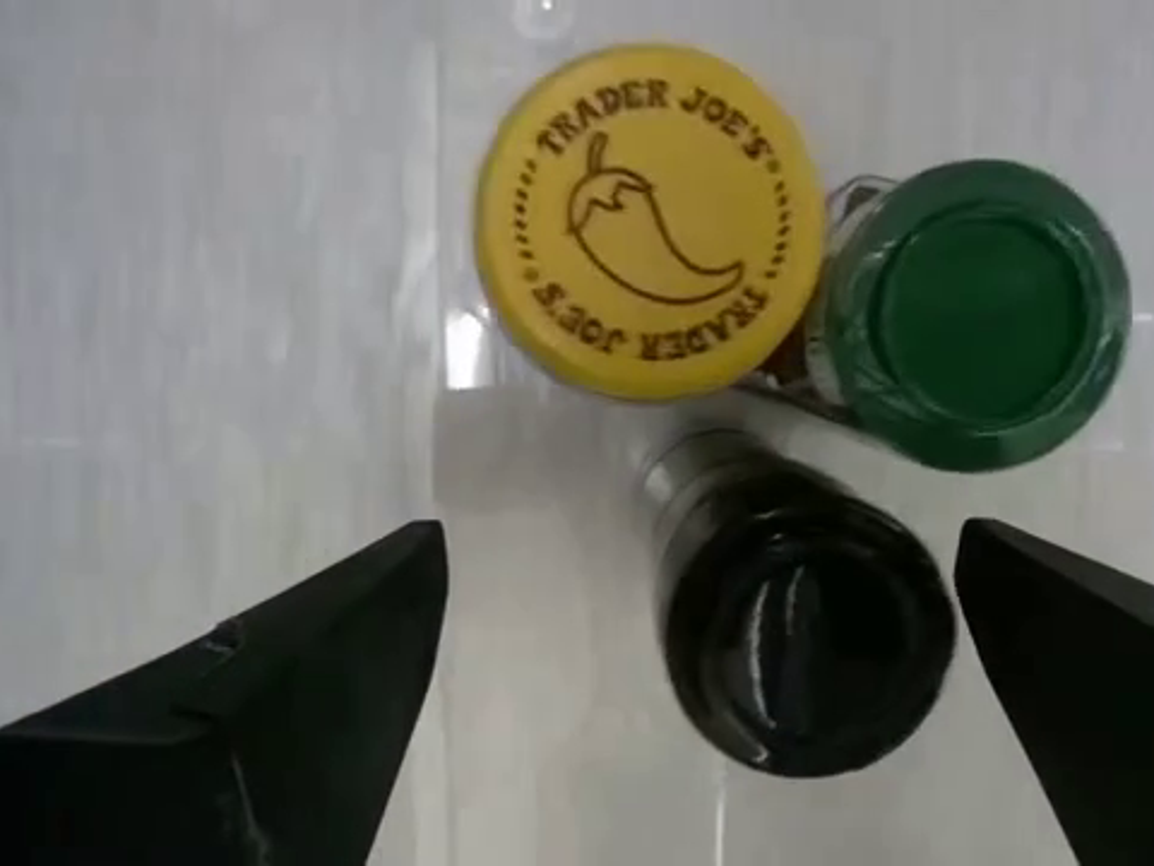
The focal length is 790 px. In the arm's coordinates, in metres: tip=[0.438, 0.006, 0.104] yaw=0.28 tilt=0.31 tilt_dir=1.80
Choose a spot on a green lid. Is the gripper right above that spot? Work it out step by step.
Green lid: pixel (979, 311)
Where the gripper would land: (715, 551)
Gap right in the image: about 0.037 m
Gap up in the image: about 0.035 m
Image right, in the arm's axes = (cos(yaw), sin(yaw)) = (cos(0.28), sin(0.28)) = (0.961, 0.276)
Image up, in the arm's axes = (-sin(yaw), cos(yaw)) = (-0.276, 0.961)
Move = gap right * image right + gap up * image up = 0.037 * (0.961, 0.276) + 0.035 * (-0.276, 0.961) = (0.026, 0.044) m
New position = tip + move = (0.438, 0.006) + (0.026, 0.044) = (0.464, 0.050) m
Distance to move = sqrt(0.026^2 + 0.044^2) = 0.051 m
Lined up (within 0.02 m)? 0.051 >= 0.02, so no
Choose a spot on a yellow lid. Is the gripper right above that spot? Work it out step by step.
Yellow lid: pixel (647, 208)
Where the gripper would land: (715, 551)
Gap right in the image: about -0.010 m
Gap up in the image: about 0.049 m
Image right, in the arm's axes = (cos(yaw), sin(yaw)) = (cos(0.28), sin(0.28)) = (0.961, 0.276)
Image up, in the arm's axes = (-sin(yaw), cos(yaw)) = (-0.276, 0.961)
Move = gap right * image right + gap up * image up = -0.010 * (0.961, 0.276) + 0.049 * (-0.276, 0.961) = (-0.023, 0.044) m
New position = tip + move = (0.438, 0.006) + (-0.023, 0.044) = (0.415, 0.050) m
Distance to move = sqrt((-0.023)^2 + 0.044^2) = 0.050 m
Lined up (within 0.02 m)? 0.050 >= 0.02, so no
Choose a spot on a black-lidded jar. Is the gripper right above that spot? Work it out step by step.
Black-lidded jar: pixel (809, 624)
Where the gripper would land: (715, 551)
Gap right in the image: about 0.014 m
Gap up in the image: about -0.010 m
Image right, in the arm's axes = (cos(yaw), sin(yaw)) = (cos(0.28), sin(0.28)) = (0.961, 0.276)
Image up, in the arm's axes = (-sin(yaw), cos(yaw)) = (-0.276, 0.961)
Move = gap right * image right + gap up * image up = 0.014 * (0.961, 0.276) + (-0.010) * (-0.276, 0.961) = (0.016, -0.006) m
New position = tip + move = (0.438, 0.006) + (0.016, -0.006) = (0.454, 0.000) m
Distance to move = sqrt(0.016^2 + (-0.006)^2) = 0.017 m
Lined up (within 0.02 m)? 0.017 < 0.02, so yes
